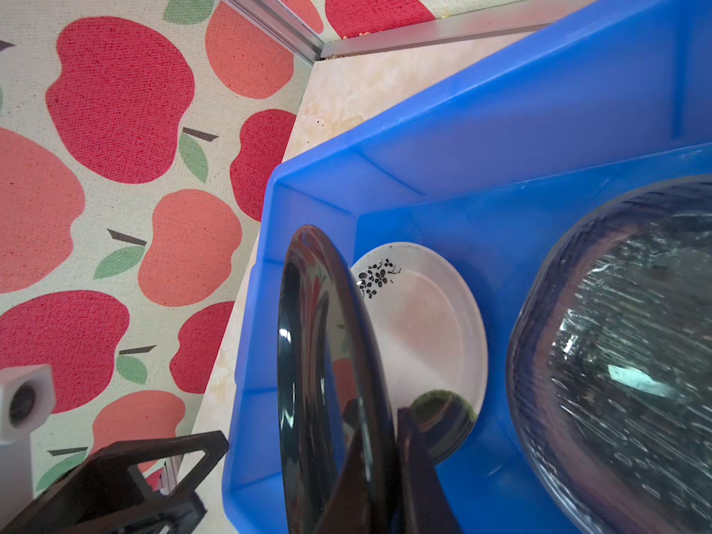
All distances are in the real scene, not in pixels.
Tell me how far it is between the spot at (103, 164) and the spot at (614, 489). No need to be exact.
roughly 57cm

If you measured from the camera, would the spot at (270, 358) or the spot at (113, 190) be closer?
the spot at (270, 358)

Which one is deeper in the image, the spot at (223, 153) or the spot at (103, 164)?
the spot at (223, 153)

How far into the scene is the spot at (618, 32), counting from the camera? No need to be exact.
roughly 10cm

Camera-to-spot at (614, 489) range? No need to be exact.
roughly 12cm

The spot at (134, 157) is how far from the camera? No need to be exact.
roughly 44cm

